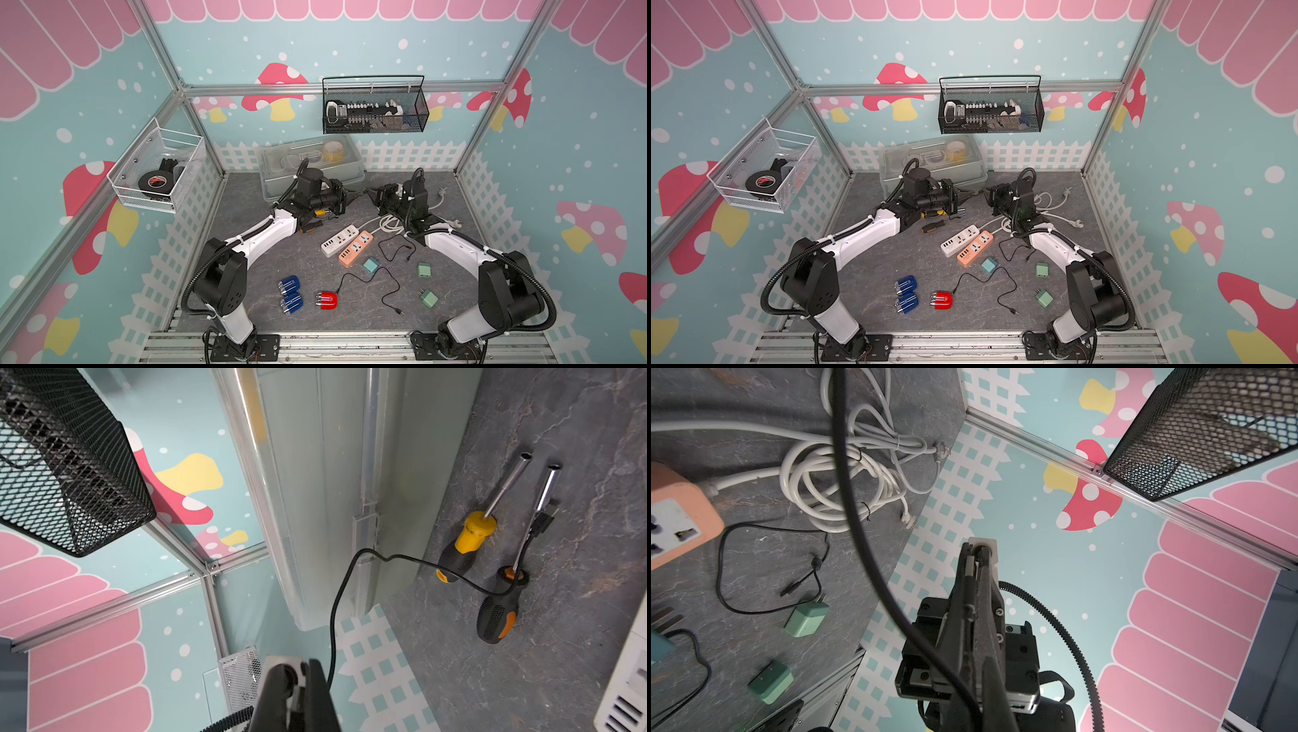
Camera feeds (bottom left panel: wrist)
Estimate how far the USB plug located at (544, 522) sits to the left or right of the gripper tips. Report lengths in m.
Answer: right: 0.207 m
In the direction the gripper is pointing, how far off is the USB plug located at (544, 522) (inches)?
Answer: 6.0 in
